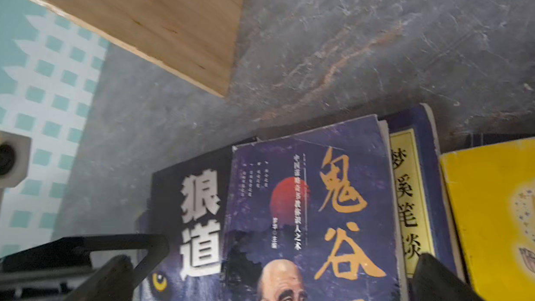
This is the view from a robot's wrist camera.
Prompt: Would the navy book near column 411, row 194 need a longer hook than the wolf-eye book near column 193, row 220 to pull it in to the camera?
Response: No.

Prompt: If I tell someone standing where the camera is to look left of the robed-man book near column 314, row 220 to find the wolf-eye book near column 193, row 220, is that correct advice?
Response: Yes.

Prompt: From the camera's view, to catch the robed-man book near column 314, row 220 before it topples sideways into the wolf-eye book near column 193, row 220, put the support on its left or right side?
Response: Left.

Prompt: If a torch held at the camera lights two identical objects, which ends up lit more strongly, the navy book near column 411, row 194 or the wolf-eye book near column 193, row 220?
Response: The navy book.

